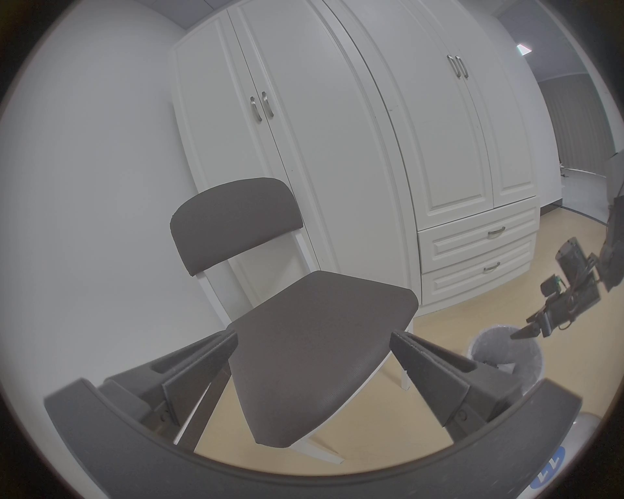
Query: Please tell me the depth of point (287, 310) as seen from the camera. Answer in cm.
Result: That's 41 centimeters.
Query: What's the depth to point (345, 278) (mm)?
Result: It's about 473 millimeters away.
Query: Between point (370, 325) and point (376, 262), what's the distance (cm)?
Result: Somewhere around 39 centimeters.
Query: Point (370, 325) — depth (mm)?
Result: Maybe 282 millimeters.
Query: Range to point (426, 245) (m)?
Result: I'd estimate 0.57 meters.
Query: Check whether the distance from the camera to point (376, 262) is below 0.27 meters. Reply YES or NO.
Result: NO
